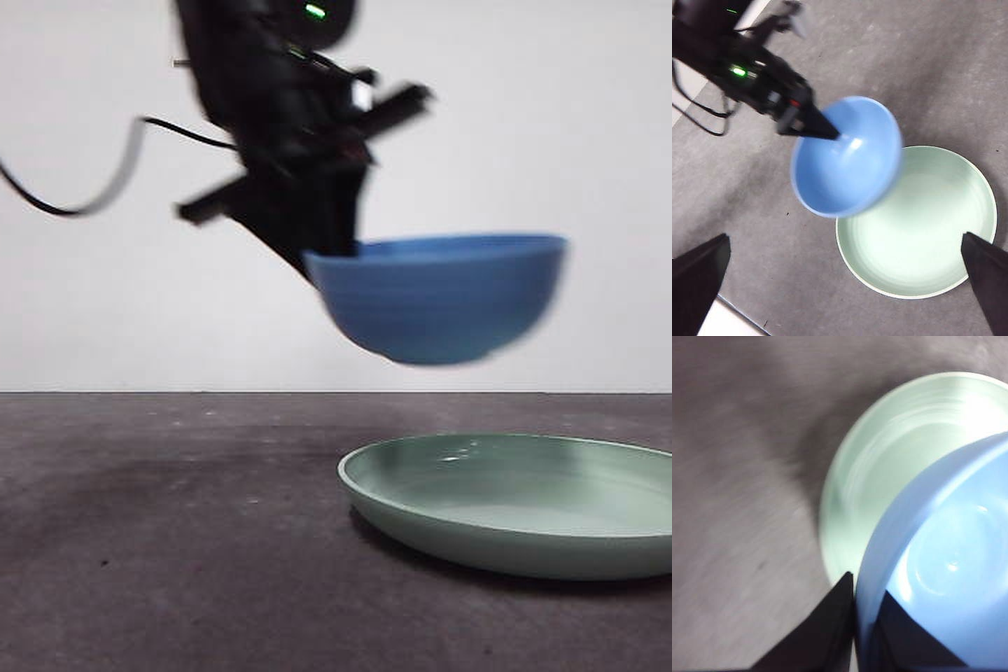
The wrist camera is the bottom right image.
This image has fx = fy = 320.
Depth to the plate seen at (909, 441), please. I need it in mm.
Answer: 235
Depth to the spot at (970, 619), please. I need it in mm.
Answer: 156
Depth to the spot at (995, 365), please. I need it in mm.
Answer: 253
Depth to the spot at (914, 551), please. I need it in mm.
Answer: 153
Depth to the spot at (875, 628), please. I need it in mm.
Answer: 87
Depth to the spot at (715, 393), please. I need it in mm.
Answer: 215
